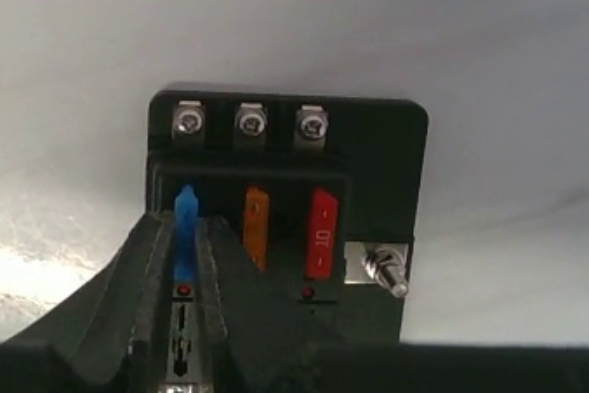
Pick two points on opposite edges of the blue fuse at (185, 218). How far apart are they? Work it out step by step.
Actual size ≈ 2.0 cm
Opposite edges: (185, 186), (185, 280)
Size in pixels = 280 - 186 = 94 px
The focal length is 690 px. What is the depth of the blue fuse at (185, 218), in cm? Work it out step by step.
Distance = focal length * actual size / size in pixels = 690 * 2.0 / 94 = 14.7 cm
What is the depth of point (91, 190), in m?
0.176
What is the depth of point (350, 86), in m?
0.171
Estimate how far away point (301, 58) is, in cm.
16.9
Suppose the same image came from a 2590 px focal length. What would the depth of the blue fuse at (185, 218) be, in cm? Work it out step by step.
Distance = focal length * actual size / size in pixels = 2590 * 2.0 / 94 = 55.1 cm
